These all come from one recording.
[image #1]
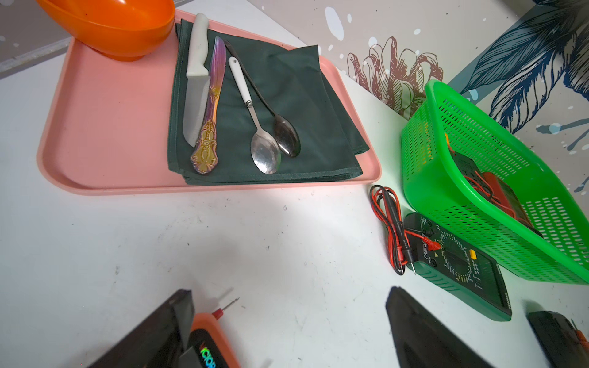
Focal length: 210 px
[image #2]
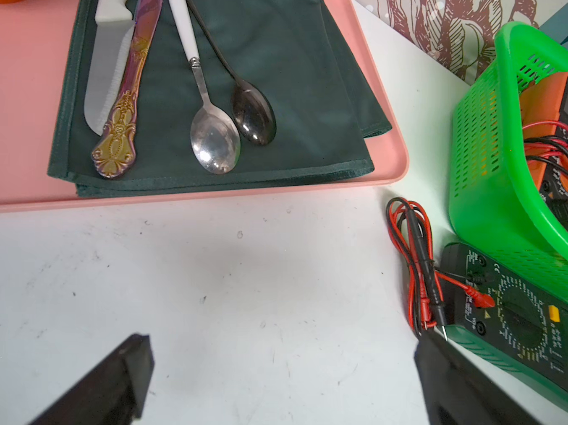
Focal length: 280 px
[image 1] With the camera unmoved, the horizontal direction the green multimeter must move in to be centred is left.
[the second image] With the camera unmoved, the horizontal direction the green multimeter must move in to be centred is left.
